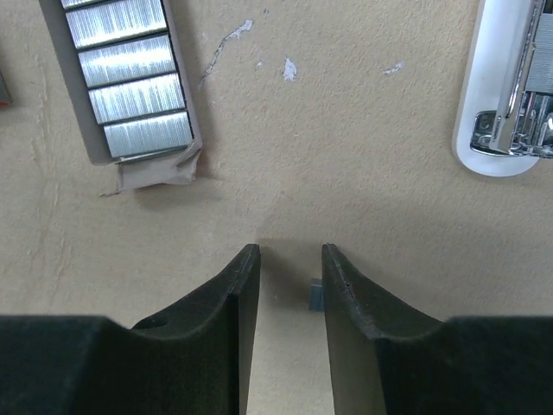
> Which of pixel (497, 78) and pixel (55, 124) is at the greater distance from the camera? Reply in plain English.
Pixel (55, 124) is the farther one.
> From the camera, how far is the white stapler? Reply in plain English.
Somewhere near 9.9 cm.
